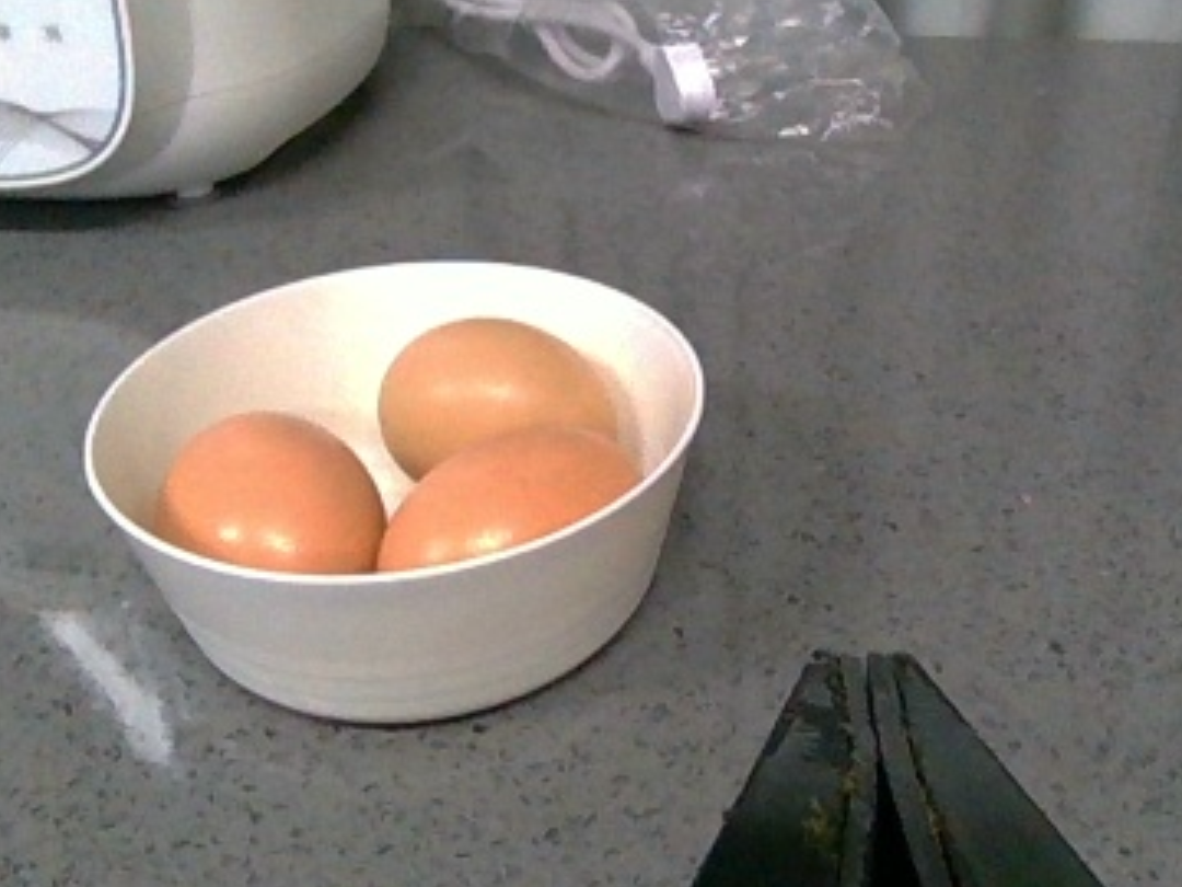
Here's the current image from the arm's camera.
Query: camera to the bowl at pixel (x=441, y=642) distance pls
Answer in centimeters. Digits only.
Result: 22.4
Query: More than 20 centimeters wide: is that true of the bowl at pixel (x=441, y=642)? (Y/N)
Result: N
